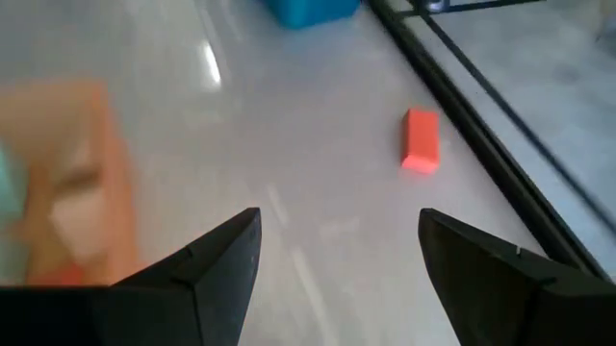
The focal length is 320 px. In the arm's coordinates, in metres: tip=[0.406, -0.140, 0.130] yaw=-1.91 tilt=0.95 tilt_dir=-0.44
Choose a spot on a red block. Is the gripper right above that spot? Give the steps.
Red block: at (420, 155)
Going straight down, the gripper lands at: (294, 303)
Offset right in the image ~ 0.107 m
Offset up in the image ~ 0.125 m
Image right, in the arm's axes = (cos(yaw), sin(yaw)) = (cos(-1.91), sin(-1.91)) = (-0.333, -0.943)
Image up, in the arm's axes = (-sin(yaw), cos(yaw)) = (0.943, -0.333)
Move = offset right * image right + offset up * image up = 0.107 * (-0.333, -0.943) + 0.125 * (0.943, -0.333) = (0.082, -0.143) m
Goal = tip + move = (0.406, -0.140) + (0.082, -0.143) = (0.488, -0.283) m
Length of the move = sqrt(0.082**2 + (-0.143)**2) = 0.165 m
Lined up (within 0.02 m)? 0.165 >= 0.02, so no
